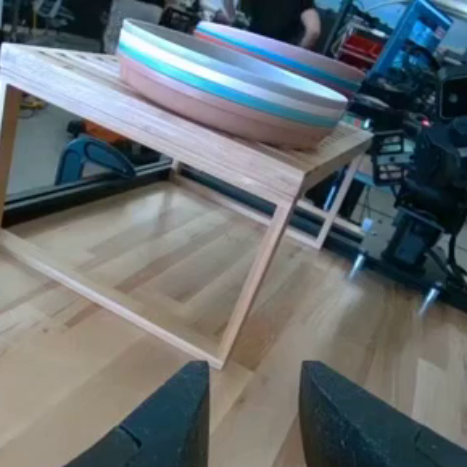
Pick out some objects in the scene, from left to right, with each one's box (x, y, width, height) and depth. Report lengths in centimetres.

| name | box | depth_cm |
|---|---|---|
| pink round bowl | [118, 53, 214, 95] | 34.6 |
| pink round bowl | [195, 21, 171, 76] | 55.1 |

